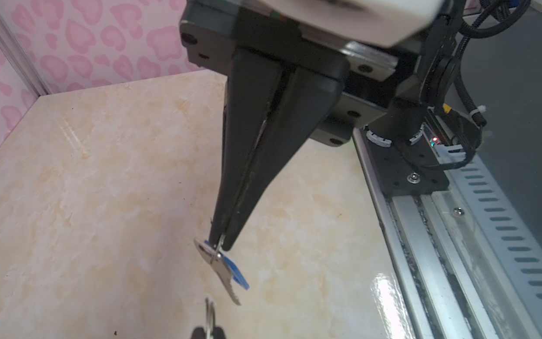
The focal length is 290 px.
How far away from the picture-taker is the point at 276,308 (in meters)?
0.312

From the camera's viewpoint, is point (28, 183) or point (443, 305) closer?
point (443, 305)

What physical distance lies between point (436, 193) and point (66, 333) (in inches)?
18.14

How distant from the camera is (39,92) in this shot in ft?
2.199

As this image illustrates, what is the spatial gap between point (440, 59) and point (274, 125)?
29.0cm

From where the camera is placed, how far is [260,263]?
34.5cm

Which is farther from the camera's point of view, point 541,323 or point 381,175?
point 381,175

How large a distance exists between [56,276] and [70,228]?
74mm

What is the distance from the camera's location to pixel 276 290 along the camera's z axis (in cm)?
32.4

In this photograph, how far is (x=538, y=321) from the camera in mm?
307

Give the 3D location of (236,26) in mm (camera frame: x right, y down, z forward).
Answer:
(-15, -53, 117)

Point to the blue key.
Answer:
[238, 273]

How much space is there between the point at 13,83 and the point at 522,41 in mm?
1029

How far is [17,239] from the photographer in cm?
37.4

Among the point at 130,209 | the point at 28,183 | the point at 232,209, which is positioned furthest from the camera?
the point at 28,183

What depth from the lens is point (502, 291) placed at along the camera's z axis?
1.064ft

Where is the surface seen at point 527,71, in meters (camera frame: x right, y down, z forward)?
(0.367, -0.135, 0.534)

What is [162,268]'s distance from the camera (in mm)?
341
